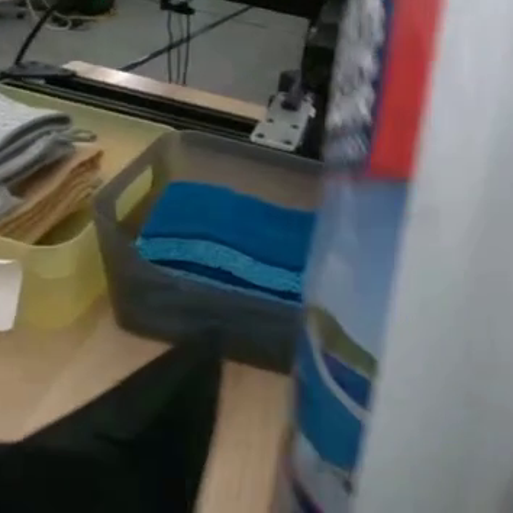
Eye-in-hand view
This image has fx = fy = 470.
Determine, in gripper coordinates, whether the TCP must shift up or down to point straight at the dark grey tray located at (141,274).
Down
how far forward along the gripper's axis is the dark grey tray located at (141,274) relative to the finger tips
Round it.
14 centimetres
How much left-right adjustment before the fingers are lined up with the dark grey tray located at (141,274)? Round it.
Left: 9 centimetres
